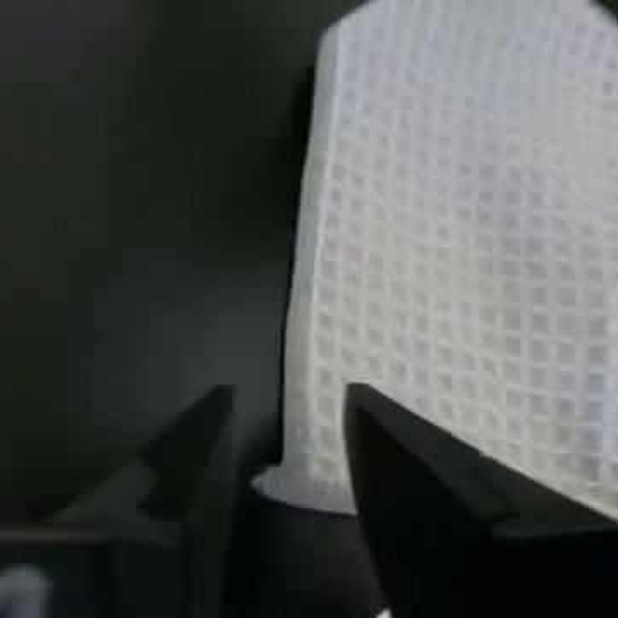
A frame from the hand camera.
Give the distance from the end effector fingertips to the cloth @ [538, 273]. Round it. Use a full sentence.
Measured at the fingertips, my distance to the cloth @ [538, 273] is 9cm.
